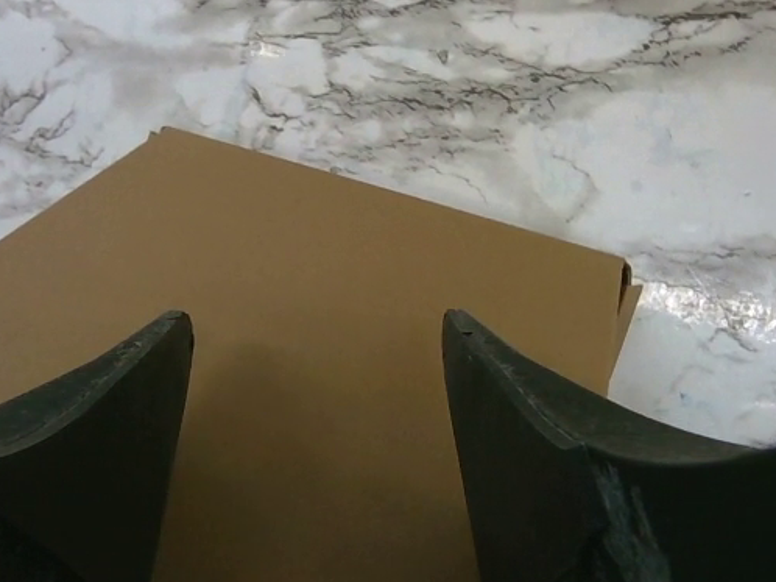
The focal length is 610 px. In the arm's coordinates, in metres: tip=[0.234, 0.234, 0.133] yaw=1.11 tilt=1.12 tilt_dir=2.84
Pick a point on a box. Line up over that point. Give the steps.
Box: at (315, 496)
Going straight down, the gripper lands at: (357, 338)
Gap right in the picture ~ -0.002 m
Gap up in the picture ~ -0.040 m
Picture right, in the arm's axes = (cos(yaw), sin(yaw)) = (cos(1.11), sin(1.11)) = (0.445, 0.896)
Picture up, in the arm's axes = (-sin(yaw), cos(yaw)) = (-0.896, 0.445)
Move = gap right * picture right + gap up * picture up = -0.002 * (0.445, 0.896) + (-0.040) * (-0.896, 0.445) = (0.035, -0.020) m
Target = tip + move = (0.234, 0.234) + (0.035, -0.020) = (0.269, 0.214) m
Length of the move = sqrt(0.035**2 + (-0.020)**2) = 0.040 m
Lined up before moving (within 0.02 m)? 0.040 >= 0.02, so no
